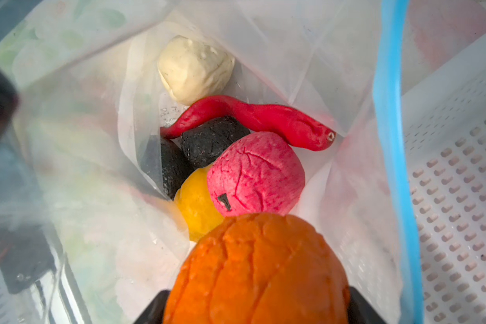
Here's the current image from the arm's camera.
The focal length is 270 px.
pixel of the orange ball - (257, 292)
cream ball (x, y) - (194, 68)
